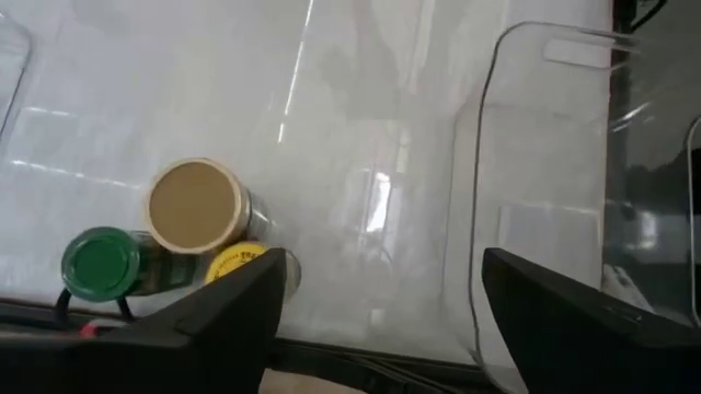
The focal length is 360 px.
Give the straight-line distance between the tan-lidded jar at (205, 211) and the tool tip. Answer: ~0.145 meters
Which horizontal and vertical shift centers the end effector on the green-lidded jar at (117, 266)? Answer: left by 0.151 meters, then down by 0.053 meters
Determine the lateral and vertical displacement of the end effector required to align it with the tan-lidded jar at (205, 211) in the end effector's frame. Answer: left by 0.100 meters, then down by 0.024 meters
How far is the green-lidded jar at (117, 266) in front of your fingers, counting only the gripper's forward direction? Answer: ~0.086 meters
